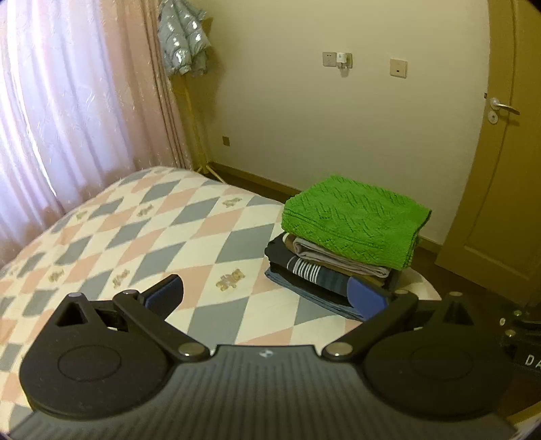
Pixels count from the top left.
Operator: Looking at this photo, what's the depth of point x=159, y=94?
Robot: 5.5 ft
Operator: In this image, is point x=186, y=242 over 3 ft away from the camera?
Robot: No
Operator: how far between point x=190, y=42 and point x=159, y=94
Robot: 1.7 ft
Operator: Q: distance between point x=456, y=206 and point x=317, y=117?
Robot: 3.4 ft
